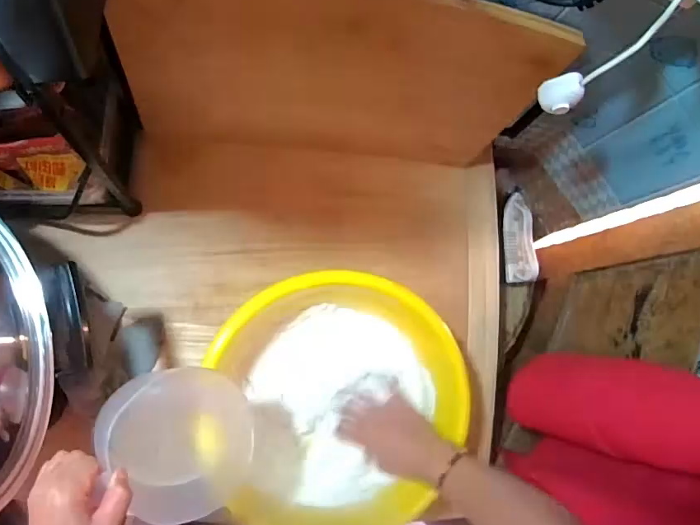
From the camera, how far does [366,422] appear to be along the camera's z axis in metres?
0.563

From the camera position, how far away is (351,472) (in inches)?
23.64

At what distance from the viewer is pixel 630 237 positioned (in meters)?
0.727

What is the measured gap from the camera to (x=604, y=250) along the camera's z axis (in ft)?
2.586

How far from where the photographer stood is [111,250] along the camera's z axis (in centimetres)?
59.4

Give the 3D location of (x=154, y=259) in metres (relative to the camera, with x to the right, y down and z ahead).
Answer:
(-0.245, -0.006, 0.607)

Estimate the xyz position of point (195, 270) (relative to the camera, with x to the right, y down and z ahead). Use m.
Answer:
(-0.194, 0.009, 0.620)

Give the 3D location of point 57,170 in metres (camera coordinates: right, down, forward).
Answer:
(-0.299, -0.103, 0.460)

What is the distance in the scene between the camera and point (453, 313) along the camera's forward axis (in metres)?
0.684

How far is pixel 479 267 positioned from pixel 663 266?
0.915ft

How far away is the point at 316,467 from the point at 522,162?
56.7 cm

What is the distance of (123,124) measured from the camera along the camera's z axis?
21.99 inches

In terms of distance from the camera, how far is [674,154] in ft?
1.774

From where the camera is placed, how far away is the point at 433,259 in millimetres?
695
